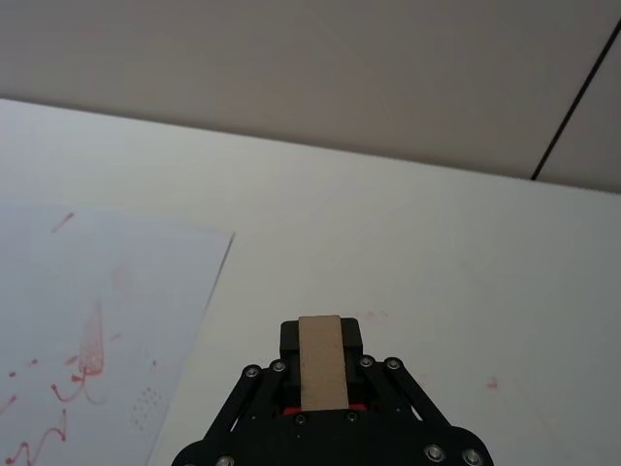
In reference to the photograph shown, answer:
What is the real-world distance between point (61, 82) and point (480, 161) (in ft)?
1.440

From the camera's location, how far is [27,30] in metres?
0.357

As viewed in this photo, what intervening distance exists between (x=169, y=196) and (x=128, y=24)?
0.551 feet

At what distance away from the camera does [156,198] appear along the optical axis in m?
0.311

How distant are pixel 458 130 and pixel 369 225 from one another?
0.148 metres

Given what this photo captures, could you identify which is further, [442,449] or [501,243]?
[501,243]

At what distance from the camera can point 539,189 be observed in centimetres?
35.3

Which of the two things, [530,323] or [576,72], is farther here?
[576,72]

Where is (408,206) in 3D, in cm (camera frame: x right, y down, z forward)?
(8.3, -2.3, 32.8)

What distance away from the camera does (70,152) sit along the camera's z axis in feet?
1.114

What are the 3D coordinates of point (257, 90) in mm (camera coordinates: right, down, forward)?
(-54, -139, 371)

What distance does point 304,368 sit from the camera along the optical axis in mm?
142

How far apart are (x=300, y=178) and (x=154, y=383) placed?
20.2cm

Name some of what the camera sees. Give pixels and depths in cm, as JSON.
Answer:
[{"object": "stamp", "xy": [321, 362], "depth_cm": 14.3}]

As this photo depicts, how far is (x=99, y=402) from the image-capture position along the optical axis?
0.206 m

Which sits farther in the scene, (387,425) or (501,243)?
(501,243)

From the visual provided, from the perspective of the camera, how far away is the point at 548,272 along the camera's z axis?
289mm

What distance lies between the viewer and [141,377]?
0.217 m
